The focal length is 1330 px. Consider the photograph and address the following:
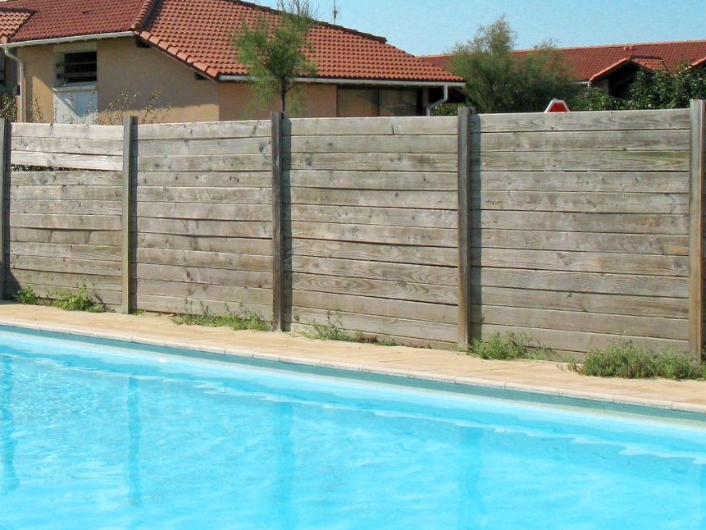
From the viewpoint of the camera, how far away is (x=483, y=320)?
11.4 m

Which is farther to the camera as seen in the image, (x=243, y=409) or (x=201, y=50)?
(x=201, y=50)

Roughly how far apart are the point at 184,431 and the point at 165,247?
14.0 feet

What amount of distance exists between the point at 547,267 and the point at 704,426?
7.70 feet

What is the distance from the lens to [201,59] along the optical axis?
3011cm

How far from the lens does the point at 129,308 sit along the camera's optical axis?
561 inches

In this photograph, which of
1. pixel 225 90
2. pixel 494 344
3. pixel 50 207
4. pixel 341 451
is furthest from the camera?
pixel 225 90

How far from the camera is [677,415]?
29.9 ft

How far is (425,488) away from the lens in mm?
8296

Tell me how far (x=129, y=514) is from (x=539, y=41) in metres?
41.6

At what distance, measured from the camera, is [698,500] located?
804 centimetres

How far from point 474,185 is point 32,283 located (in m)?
6.34

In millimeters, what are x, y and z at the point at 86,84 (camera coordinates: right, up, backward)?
(-6573, 4449, -32102)

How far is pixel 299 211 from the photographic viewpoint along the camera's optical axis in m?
12.6

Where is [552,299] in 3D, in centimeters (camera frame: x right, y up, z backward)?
(160, -27, -1100)

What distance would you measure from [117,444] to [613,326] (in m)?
3.97

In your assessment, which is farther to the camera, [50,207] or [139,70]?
[139,70]

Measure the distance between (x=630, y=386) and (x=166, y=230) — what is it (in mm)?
5733

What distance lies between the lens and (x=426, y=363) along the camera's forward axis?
1090 centimetres

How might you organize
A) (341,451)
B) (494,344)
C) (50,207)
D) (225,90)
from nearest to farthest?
(341,451)
(494,344)
(50,207)
(225,90)

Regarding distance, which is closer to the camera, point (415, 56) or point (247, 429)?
point (247, 429)

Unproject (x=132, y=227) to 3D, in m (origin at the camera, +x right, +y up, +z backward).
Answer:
(-2.37, 0.40, -14.13)

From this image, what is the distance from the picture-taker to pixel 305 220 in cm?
1259
